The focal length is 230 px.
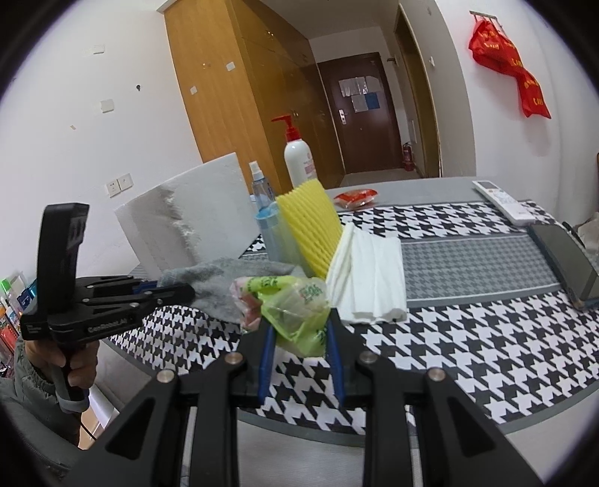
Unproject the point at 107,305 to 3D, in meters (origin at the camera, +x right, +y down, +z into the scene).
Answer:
(-0.148, 0.039, 0.127)

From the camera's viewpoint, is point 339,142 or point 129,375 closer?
point 129,375

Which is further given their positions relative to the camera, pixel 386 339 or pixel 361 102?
pixel 361 102

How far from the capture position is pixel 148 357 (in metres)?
0.213

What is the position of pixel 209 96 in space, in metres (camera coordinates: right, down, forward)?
(-0.650, -1.135, 1.260)

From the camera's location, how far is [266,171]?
1499 mm

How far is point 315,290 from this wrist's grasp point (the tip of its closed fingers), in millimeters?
28

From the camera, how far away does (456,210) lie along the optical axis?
312 mm

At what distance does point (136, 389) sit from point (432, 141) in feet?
9.708

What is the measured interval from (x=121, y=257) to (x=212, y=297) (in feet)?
3.903

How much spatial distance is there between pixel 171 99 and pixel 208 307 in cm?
178.1

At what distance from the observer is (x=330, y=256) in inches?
8.70

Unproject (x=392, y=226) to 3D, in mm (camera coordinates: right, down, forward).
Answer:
(138, -43, 323)

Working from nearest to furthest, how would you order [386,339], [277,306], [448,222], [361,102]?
[277,306] → [386,339] → [448,222] → [361,102]

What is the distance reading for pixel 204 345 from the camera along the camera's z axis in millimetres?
214

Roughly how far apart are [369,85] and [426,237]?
12.311 feet

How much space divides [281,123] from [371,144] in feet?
7.673

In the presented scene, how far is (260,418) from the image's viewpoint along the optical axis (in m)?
0.136

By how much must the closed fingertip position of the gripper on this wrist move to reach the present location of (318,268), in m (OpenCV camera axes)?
(0.016, -0.024, 0.084)

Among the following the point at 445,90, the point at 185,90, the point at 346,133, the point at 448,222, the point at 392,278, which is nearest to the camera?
the point at 392,278

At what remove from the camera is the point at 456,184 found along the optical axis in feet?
1.318

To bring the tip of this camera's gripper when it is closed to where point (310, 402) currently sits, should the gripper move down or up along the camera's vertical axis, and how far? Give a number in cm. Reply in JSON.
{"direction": "down", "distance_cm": 6.9}

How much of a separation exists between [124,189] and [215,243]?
3.815 feet

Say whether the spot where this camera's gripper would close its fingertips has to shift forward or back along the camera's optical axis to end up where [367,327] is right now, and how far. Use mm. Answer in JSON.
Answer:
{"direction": "forward", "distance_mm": 57}

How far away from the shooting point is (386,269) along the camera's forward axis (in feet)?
0.728

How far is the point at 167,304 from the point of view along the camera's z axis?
0.181 meters
